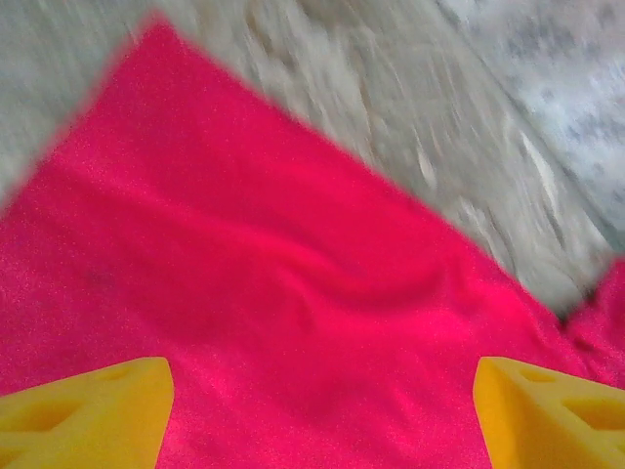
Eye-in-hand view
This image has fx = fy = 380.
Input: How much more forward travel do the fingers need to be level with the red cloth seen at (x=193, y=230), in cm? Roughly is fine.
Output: 11 centimeters
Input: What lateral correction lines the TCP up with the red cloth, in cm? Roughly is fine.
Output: left: 7 centimeters
